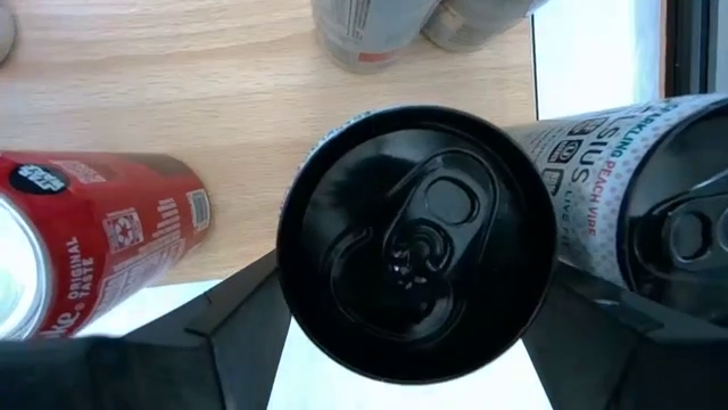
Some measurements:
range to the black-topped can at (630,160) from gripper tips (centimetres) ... 6.5
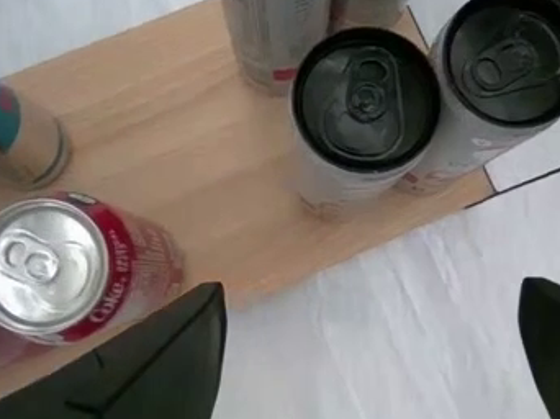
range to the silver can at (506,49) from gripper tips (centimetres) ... 13.0
